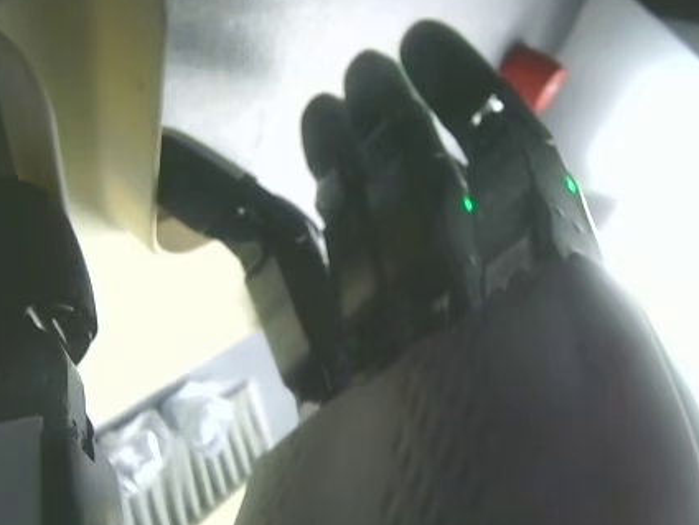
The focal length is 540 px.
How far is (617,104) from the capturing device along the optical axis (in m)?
0.362

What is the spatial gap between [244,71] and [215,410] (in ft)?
0.510

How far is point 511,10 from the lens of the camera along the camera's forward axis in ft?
0.935

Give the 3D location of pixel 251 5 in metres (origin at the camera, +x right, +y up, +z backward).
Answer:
(-0.027, 0.070, -0.153)

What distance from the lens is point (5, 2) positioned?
10.1 cm

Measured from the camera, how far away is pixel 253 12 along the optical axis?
15.4cm

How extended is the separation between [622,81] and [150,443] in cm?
34.9

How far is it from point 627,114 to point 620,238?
0.310 ft

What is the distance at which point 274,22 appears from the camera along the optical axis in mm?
163

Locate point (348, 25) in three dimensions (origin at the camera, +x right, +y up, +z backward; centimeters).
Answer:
(0.0, 8.1, -19.0)

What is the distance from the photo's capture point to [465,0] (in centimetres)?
24.2

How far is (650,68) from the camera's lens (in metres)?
0.338

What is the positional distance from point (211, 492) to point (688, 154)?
14.25 inches

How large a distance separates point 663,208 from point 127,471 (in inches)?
14.37

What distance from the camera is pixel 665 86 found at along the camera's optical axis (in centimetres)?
33.5

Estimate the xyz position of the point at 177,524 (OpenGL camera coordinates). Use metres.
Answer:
(-0.095, -0.145, -0.299)

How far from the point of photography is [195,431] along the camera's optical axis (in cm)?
24.7
